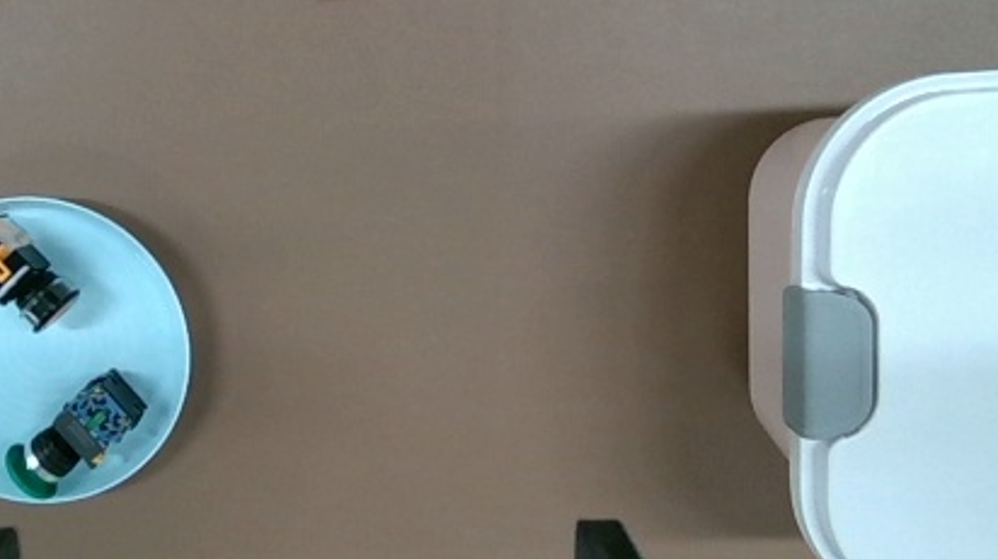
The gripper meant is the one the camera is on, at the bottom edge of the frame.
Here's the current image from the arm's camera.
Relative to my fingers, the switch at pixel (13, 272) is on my left.
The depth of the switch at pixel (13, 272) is 526 millimeters.
